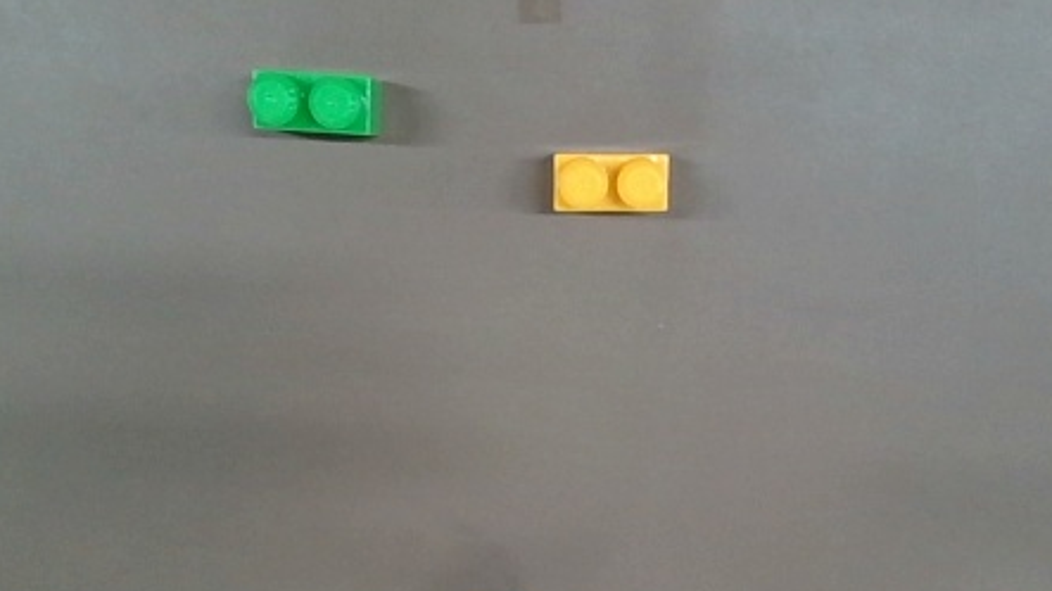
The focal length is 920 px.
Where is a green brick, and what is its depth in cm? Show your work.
Pixel: (288, 100)
Opposite edges: (247, 99), (378, 106)
Size in pixels = √((378 − 247)² + (106 − 99)²) = 131 px
Actual size ≈ 6.8 cm
Distance = focal length × actual size / size in pixels = 920 × 6.8 / 131 = 47.8 cm
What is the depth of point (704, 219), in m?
0.543
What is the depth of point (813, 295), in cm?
55.5
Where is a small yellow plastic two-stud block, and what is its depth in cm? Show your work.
Pixel: (594, 183)
Opposite edges: (554, 182), (668, 182)
Size in pixels = 668 − 554 = 114 px
Actual size ≈ 6.1 cm
Distance = focal length × actual size / size in pixels = 920 × 6.1 / 114 = 49.2 cm
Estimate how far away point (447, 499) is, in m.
0.585
